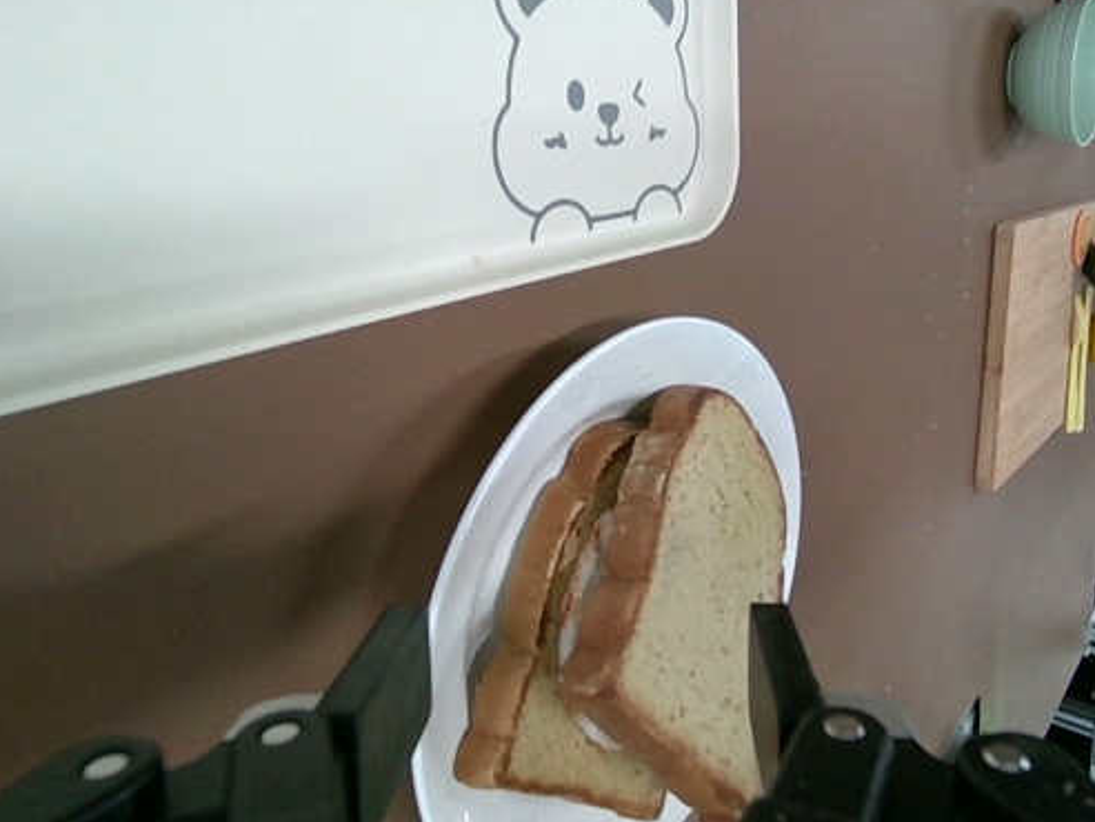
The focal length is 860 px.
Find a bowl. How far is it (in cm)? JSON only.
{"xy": [1058, 69], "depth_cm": 66.0}
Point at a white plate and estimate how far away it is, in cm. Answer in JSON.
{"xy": [658, 354], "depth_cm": 32.2}
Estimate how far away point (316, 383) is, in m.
0.241
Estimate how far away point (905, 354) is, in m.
0.589
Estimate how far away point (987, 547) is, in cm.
81.9
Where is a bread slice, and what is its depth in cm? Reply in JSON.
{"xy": [658, 665], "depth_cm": 27.0}
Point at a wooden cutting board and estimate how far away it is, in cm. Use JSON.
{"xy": [1031, 274], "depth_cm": 76.9}
